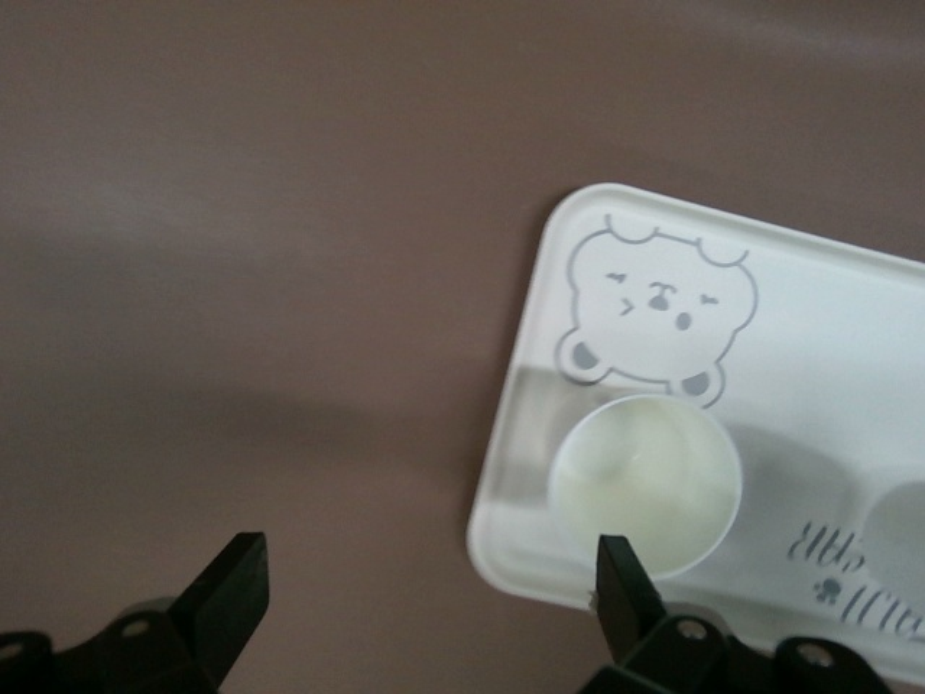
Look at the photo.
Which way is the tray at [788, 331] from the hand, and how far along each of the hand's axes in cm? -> It needs 18.3 centimetres to the right, 6.2 centimetres up and 14.1 centimetres forward.
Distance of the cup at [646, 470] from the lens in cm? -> 30.3 centimetres, roughly.
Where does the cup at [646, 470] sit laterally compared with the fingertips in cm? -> Looks like 10.7 centimetres to the right.
